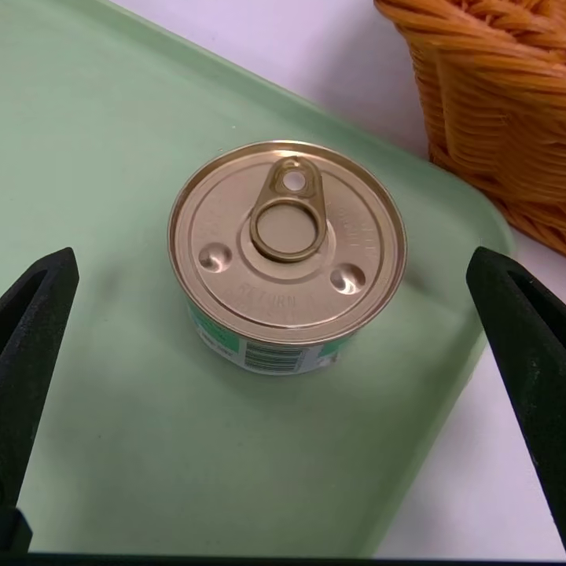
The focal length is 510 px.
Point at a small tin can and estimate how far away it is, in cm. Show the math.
Location: (287, 226)
Endpoints: (186, 292), (398, 214)
Size in pixels = sqrt((398 - 186)^2 + (292 - 214)^2) = 226 px
True size: about 6.3 cm
Depth = focal length * true size / size in pixels = 510 * 6.3 / 226 = 14.2 cm
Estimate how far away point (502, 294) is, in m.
0.102
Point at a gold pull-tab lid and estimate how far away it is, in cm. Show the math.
Location: (294, 187)
Endpoints: (253, 209), (325, 209)
Size in pixels = 325 - 253 = 72 px
True size: about 2.0 cm
Depth = focal length * true size / size in pixels = 510 * 2.0 / 72 = 14.2 cm
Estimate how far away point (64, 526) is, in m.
0.146
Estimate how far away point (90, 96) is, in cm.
22.3
